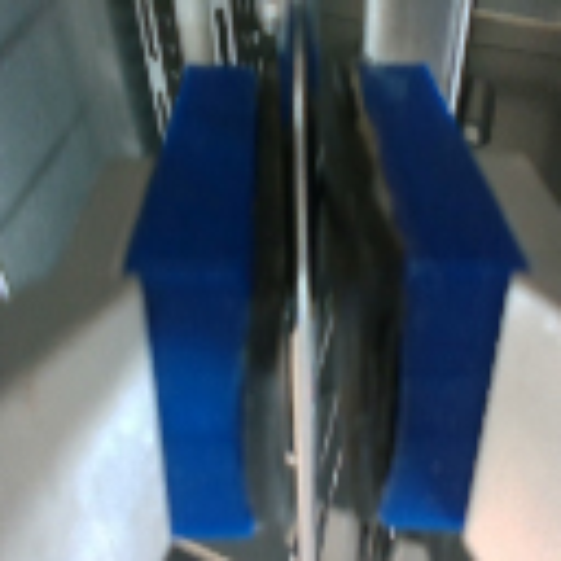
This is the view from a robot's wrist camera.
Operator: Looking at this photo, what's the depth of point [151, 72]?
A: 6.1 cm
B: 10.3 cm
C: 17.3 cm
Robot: C: 17.3 cm
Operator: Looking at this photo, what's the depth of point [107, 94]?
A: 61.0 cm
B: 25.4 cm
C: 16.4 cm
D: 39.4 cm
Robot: C: 16.4 cm
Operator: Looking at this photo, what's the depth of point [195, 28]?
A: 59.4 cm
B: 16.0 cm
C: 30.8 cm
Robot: B: 16.0 cm
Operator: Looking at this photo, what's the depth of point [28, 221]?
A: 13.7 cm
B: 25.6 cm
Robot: A: 13.7 cm
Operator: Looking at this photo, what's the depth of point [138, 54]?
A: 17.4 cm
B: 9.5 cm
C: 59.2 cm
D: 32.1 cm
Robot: A: 17.4 cm
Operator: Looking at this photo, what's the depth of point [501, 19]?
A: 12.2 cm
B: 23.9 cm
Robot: B: 23.9 cm
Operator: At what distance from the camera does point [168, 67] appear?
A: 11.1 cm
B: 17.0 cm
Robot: B: 17.0 cm
